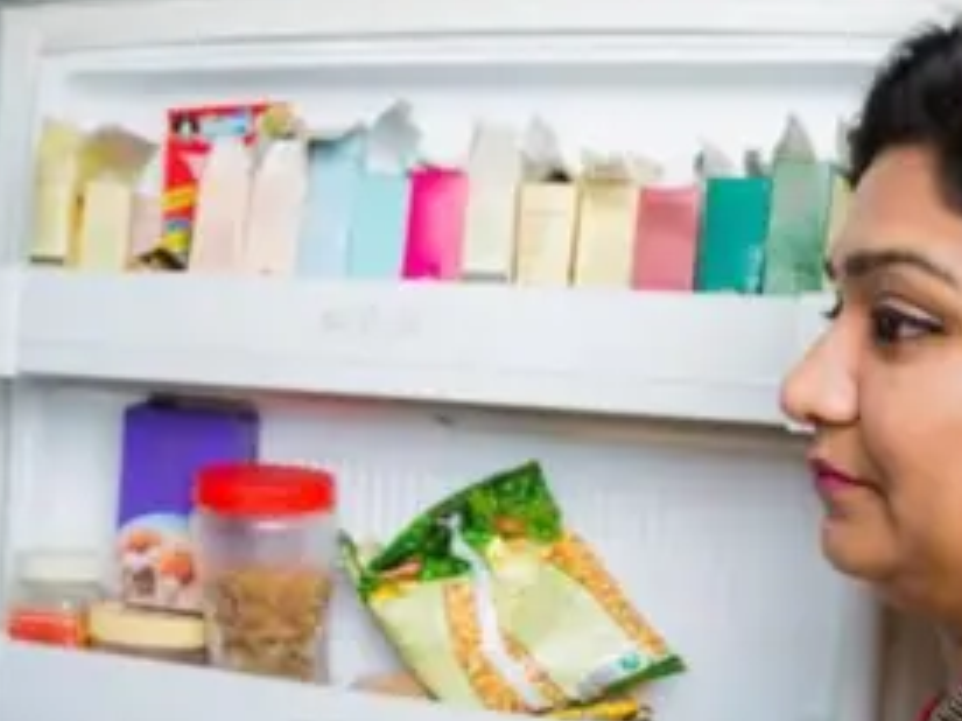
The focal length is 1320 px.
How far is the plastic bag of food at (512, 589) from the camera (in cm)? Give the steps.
Opposite edges: (467, 485), (637, 718)
True size ~ 23.3 cm
Size in the image = sqrt((637 - 467)**2 + (718 - 485)**2) = 288 px
Depth = focal length * true size / size in the image = 1320 * 23.3 / 288 = 106.8 cm
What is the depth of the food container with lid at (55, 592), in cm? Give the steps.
Opposite edges: (12, 593), (103, 593)
True size ~ 8.3 cm
Size in the image = 103 - 12 = 91 px
Depth = focal length * true size / size in the image = 1320 * 8.3 / 91 = 120.4 cm
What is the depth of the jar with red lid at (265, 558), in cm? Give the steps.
Opposite edges: (268, 463), (268, 676)
True size ~ 18.0 cm
Size in the image = 676 - 463 = 213 px
Depth = focal length * true size / size in the image = 1320 * 18.0 / 213 = 111.5 cm
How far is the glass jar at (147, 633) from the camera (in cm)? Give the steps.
Opposite edges: (86, 621), (208, 639)
True size ~ 10.6 cm
Size in the image = sqrt((208 - 86)**2 + (639 - 621)**2) = 123 px
Depth = focal length * true size / size in the image = 1320 * 10.6 / 123 = 113.8 cm
